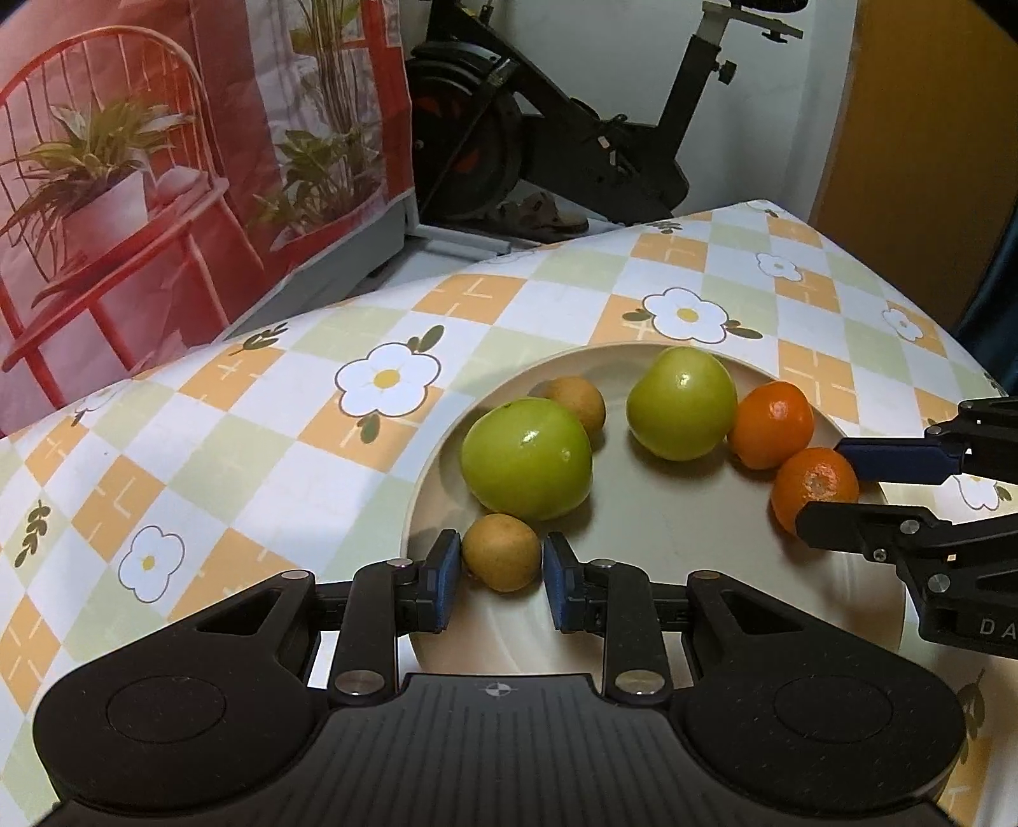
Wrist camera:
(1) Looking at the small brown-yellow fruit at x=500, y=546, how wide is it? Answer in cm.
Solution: Close to 2.8 centimetres.
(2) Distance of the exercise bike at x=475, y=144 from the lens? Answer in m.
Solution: 1.015 metres from the camera.
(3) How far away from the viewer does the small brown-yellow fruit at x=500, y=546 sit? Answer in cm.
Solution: The depth is 15.1 centimetres.
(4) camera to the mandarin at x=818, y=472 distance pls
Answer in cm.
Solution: I'd estimate 15.7 centimetres.
